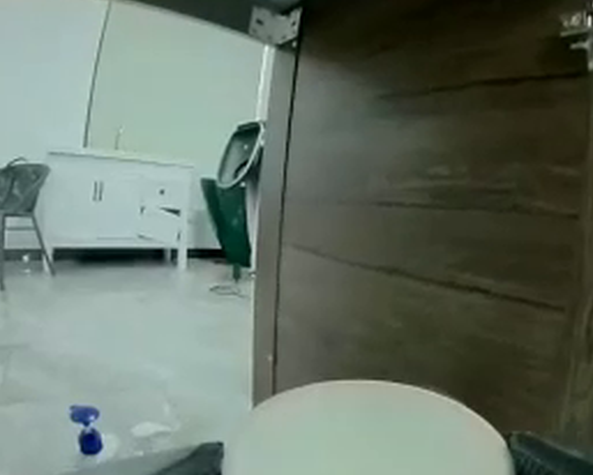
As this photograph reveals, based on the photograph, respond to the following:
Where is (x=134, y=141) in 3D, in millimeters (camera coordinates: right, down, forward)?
(-1370, -816, 2888)

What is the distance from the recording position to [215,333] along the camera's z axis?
4.238ft

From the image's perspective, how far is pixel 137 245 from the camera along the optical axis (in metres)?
2.43

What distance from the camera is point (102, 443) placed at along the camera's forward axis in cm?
41.7

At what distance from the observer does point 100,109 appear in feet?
8.84

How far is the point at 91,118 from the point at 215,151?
1120 millimetres

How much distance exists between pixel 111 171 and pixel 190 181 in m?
0.55

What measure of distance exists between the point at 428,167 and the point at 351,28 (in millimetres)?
200

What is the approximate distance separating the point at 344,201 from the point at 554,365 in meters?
0.24

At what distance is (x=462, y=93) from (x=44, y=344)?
1.34 meters

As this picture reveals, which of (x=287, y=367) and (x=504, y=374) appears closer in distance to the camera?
(x=504, y=374)

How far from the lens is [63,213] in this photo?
2.14m

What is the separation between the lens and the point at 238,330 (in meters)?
1.33

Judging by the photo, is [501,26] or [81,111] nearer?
[501,26]

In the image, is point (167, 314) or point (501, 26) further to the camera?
point (167, 314)

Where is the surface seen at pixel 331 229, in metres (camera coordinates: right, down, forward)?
(0.036, -0.009, 0.371)

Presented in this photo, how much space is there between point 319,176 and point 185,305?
4.630 feet

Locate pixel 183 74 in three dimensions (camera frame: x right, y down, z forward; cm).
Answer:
(-104.1, -146.8, 305.8)

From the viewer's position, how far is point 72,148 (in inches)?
82.94

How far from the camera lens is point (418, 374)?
262mm

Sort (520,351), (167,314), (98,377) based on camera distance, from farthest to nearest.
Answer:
1. (167,314)
2. (98,377)
3. (520,351)

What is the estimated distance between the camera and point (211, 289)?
2001 mm

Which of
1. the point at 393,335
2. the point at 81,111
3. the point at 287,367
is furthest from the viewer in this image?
the point at 81,111
